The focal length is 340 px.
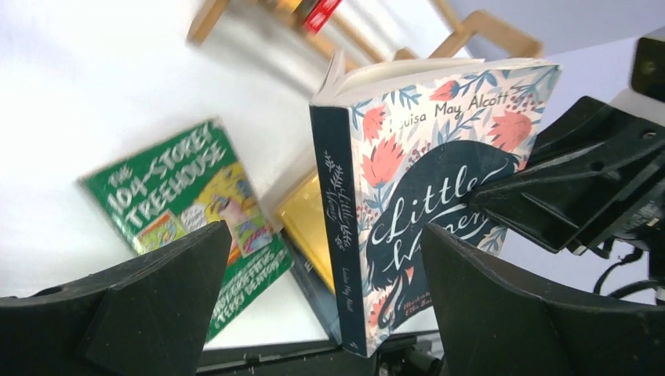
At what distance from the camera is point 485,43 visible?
0.86 m

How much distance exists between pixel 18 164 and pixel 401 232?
29.3 cm

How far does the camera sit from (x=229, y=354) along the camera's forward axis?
1.284 feet

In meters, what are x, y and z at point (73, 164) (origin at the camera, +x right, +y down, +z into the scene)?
(-0.223, -0.023, 0.284)

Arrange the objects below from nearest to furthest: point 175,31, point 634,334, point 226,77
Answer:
point 634,334, point 175,31, point 226,77

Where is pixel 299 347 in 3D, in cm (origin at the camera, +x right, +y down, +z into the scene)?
(-5.2, 21.7, 47.2)

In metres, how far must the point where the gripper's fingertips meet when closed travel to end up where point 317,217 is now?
0.30

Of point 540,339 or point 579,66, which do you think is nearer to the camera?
point 540,339

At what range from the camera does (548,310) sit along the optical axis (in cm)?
6.1

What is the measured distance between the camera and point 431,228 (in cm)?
13.5

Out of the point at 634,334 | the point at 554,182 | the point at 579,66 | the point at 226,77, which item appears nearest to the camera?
the point at 634,334

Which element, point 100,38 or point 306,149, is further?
point 306,149

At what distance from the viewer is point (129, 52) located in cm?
31.4

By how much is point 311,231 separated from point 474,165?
26.4 centimetres

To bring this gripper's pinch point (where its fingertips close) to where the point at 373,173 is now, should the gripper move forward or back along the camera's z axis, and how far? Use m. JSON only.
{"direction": "forward", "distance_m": 0.025}

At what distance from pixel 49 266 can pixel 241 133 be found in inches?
8.57

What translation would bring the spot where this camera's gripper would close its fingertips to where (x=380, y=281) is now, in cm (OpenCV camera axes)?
(3.3, 4.2, 7.1)

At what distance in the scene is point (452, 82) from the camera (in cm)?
17.3

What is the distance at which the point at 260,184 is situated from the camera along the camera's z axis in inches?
16.56

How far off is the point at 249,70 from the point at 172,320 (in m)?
0.36

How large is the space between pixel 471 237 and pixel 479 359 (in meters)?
0.17

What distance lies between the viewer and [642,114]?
0.23 meters

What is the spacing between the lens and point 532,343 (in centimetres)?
6.5

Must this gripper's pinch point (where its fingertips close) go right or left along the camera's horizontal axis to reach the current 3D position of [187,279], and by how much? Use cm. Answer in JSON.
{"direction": "left", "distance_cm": 4.3}

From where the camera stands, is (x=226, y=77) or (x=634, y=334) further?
(x=226, y=77)

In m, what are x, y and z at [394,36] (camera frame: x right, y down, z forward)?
(0.106, -0.290, 0.630)

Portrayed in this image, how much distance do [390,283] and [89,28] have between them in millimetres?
329
